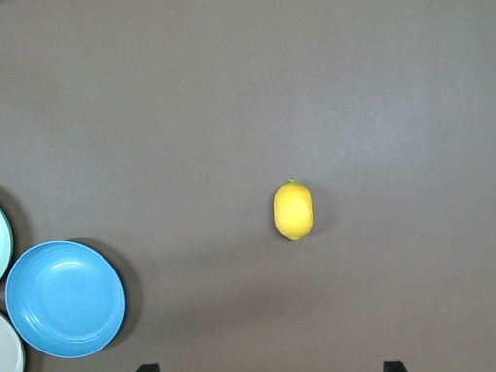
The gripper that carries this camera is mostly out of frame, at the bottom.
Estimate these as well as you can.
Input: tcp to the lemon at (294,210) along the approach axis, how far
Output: That'd be 394 millimetres.
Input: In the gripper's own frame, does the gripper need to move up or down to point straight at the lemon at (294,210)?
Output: Shift up.
